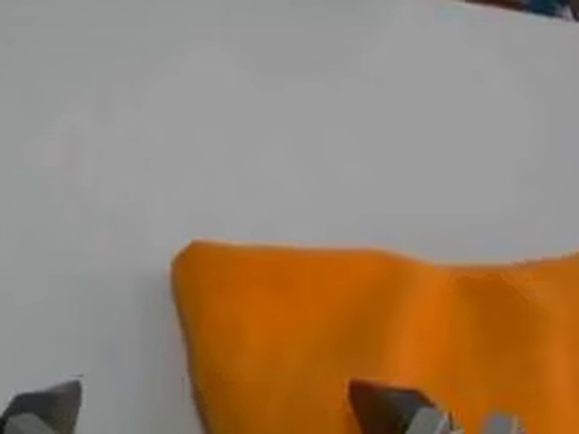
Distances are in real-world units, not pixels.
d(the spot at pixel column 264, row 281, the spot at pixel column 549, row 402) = 12.1 centimeters
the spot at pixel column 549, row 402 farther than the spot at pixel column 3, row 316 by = 4.6 centimeters
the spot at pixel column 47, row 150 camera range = 33.1 centimeters
